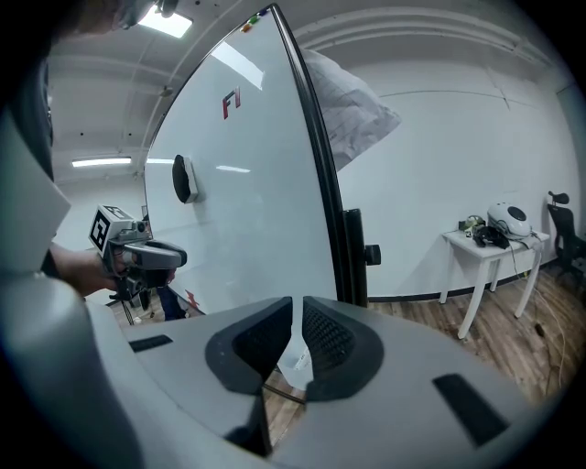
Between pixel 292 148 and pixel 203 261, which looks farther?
pixel 203 261

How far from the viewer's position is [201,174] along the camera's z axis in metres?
0.27

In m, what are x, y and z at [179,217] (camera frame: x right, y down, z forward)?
(-0.383, -0.046, 0.373)

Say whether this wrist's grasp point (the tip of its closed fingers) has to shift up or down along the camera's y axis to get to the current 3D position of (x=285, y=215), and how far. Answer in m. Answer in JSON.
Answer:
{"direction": "up", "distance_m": 0.075}

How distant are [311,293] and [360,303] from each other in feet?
0.25

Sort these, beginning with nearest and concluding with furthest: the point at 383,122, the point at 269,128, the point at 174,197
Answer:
the point at 383,122 → the point at 269,128 → the point at 174,197

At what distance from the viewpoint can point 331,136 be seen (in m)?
0.17

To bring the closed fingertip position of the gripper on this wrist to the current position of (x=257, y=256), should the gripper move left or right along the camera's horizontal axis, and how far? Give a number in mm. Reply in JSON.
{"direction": "left", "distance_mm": 60}

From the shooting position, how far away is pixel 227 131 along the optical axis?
8.30 inches

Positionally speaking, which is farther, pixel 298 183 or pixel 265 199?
pixel 265 199

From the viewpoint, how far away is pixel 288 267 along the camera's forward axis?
212 mm

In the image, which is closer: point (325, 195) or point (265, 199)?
point (325, 195)

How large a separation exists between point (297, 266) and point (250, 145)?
0.675ft

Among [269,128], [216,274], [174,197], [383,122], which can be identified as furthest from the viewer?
[174,197]

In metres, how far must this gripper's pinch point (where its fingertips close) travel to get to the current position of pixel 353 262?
0.09

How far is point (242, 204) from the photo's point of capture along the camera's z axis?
0.750 feet

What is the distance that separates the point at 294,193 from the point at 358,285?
14.1 centimetres

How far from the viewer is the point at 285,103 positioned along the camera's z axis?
15.5 centimetres

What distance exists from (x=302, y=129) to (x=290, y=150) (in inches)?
1.26

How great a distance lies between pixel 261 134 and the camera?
183 millimetres

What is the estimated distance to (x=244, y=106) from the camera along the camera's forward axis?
185 millimetres

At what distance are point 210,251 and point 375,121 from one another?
0.41 m

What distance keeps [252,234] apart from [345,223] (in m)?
0.16

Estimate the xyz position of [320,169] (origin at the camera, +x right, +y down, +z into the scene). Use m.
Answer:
(0.030, -0.074, 0.156)

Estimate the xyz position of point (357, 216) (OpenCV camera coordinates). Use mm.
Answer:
(65, -16, 138)

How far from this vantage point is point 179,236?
39.8 cm

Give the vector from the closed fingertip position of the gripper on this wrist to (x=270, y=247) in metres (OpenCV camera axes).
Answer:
(-0.034, -0.027, 0.114)
